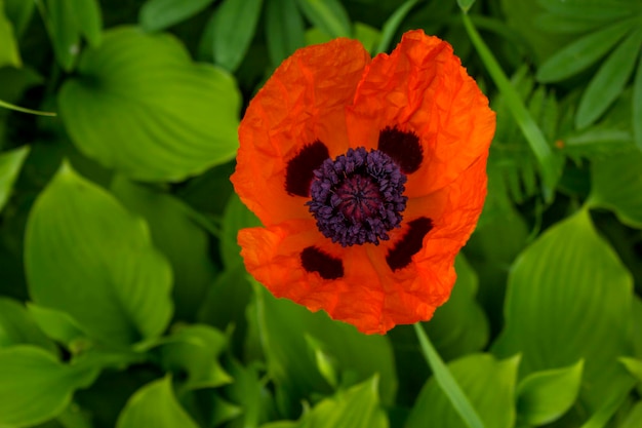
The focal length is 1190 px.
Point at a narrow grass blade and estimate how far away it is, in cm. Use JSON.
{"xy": [519, 112], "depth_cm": 52.3}
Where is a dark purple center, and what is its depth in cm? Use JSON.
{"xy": [358, 197], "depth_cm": 49.1}
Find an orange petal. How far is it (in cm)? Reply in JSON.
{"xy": [295, 123], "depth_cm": 47.3}
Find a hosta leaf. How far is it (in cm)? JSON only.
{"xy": [570, 308], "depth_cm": 58.6}
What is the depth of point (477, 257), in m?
0.64
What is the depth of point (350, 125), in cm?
48.7
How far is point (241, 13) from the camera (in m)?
0.58
